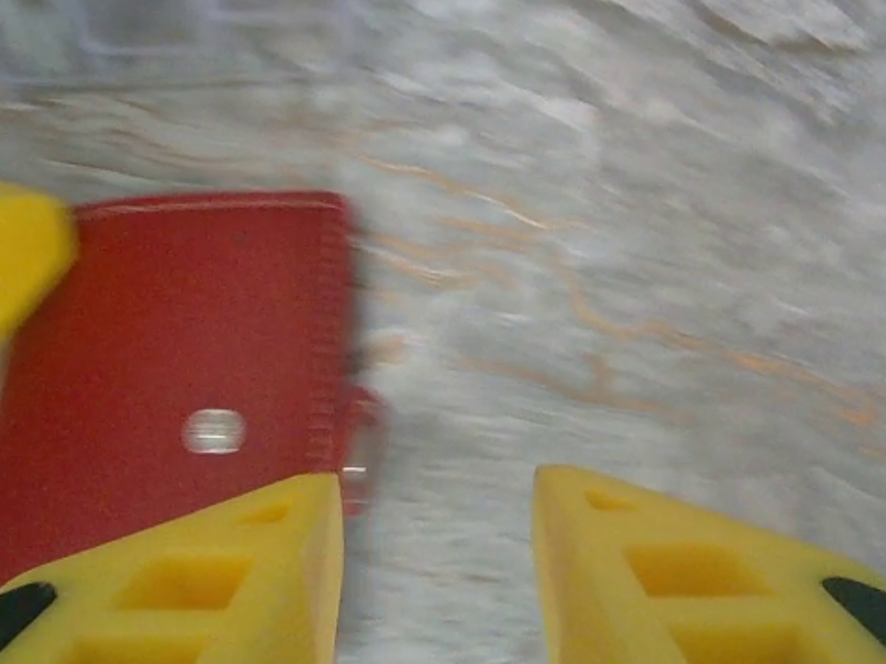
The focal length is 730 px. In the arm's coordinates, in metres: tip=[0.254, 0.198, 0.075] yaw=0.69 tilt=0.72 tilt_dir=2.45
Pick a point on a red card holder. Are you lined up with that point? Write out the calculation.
Red card holder: pixel (176, 378)
Where the gripper would land if lowered straight down: (488, 473)
Gap right in the picture ~ -0.064 m
Gap up in the picture ~ 0.020 m
Picture right, in the arm's axes = (cos(yaw), sin(yaw)) = (cos(0.69), sin(0.69)) = (0.771, 0.637)
Picture up, in the arm's axes = (-sin(yaw), cos(yaw)) = (-0.637, 0.771)
Move = gap right * picture right + gap up * picture up = -0.064 * (0.771, 0.637) + 0.020 * (-0.637, 0.771) = (-0.062, -0.025) m
Goal = tip + move = (0.254, 0.198) + (-0.062, -0.025) = (0.192, 0.173) m
Distance to move = sqrt((-0.062)**2 + (-0.025)**2) = 0.067 m
Lined up (within 0.02 m)? 0.067 >= 0.02, so no
